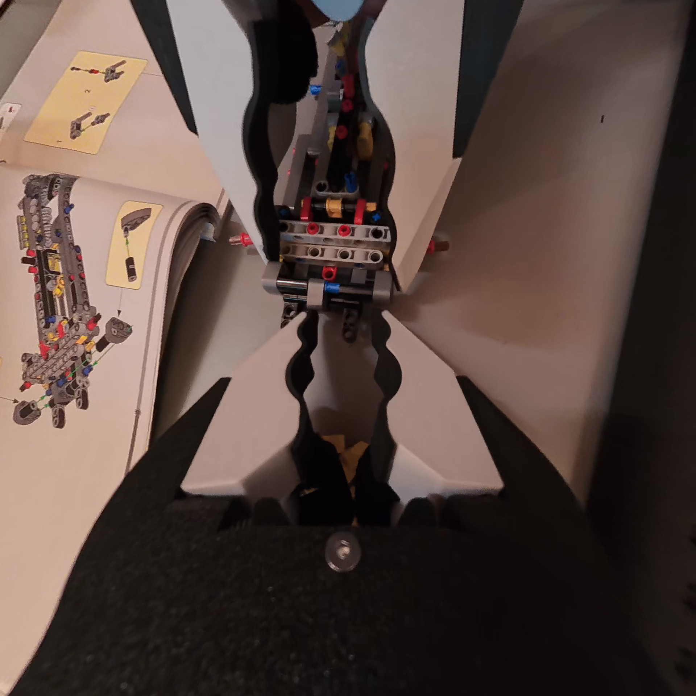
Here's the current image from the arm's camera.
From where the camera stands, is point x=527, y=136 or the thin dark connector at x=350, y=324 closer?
The nearer to the camera, of point x=527, y=136 and the thin dark connector at x=350, y=324, is the thin dark connector at x=350, y=324.
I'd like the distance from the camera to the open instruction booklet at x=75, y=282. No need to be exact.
In this image, the depth of the open instruction booklet at x=75, y=282 is roughly 16 cm.
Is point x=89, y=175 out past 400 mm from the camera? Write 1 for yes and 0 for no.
0
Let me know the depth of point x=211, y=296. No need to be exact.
Looking through the camera, point x=211, y=296 is about 17 cm away.
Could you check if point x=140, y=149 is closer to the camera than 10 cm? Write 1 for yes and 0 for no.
0
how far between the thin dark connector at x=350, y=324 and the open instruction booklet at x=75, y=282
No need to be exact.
distance from the thin dark connector at x=350, y=324 to the open instruction booklet at x=75, y=282 is roughly 15 cm
